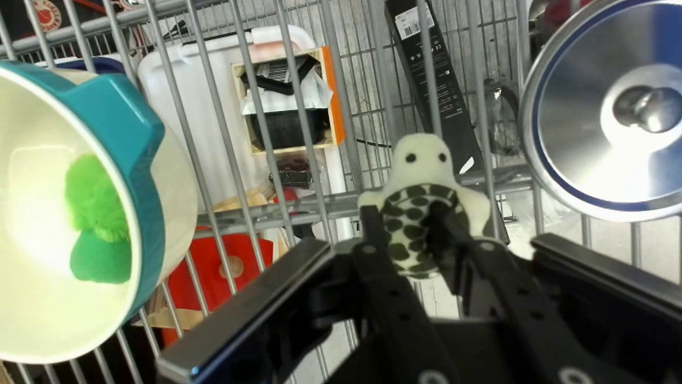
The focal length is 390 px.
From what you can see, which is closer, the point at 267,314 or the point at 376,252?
the point at 267,314

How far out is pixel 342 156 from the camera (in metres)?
0.621

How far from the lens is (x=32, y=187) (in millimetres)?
209

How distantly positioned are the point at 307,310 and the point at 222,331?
0.076 ft

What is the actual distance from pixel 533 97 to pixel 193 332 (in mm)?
165

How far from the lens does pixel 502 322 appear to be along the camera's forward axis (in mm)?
97

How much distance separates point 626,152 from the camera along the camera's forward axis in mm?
179

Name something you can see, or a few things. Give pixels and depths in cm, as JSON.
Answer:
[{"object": "animal plush toy", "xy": [423, 159], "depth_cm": 17.1}, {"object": "metal lid", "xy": [633, 155], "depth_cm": 17.9}]

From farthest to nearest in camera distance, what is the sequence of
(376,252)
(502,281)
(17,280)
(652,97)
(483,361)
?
1. (17,280)
2. (652,97)
3. (376,252)
4. (502,281)
5. (483,361)

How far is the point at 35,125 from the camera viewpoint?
198 millimetres

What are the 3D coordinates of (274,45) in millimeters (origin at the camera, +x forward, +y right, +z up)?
(572, -96, 216)

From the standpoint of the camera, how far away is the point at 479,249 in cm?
12.8

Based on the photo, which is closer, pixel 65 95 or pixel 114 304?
pixel 65 95

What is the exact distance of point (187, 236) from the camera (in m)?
0.191

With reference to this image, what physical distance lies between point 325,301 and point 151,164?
0.105 meters

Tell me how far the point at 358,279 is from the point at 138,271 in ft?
0.308

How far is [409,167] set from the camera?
0.172 m

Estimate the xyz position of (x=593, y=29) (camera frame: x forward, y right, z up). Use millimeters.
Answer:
(164, 106, 69)
